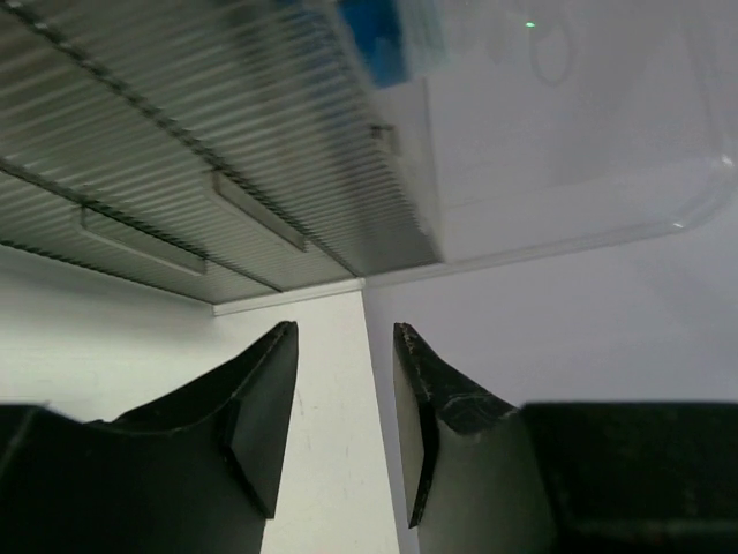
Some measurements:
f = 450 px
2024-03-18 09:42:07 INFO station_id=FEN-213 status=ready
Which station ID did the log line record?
The log line recorded the station ID FEN-213.

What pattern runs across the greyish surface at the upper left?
Parallel ridges or lines

At what distance from the camera does pixel (525, 281) appear? Roughly is fine. Spell it out.
six hundred ninety-one millimetres

How far from the camera would you say the point located at (232, 140) is? Roughly is fine. Spell it out.
one hundred twenty-eight millimetres

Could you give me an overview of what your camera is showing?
Two dark gripper fingers reach up from the bottom of the view, with pale, plain surfaces behind them. A ribbed grey panel fills the upper left, and a clear or pale smooth surface with a rounded edge is at the upper right. A blurry blue item shows near the top.

So how far away from us is the point located at (375, 39) in this picture? Roughly is fine. Spell it out.
two hundred thirteen millimetres

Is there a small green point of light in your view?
Yes, a tiny green light or reflection shows near the top right.

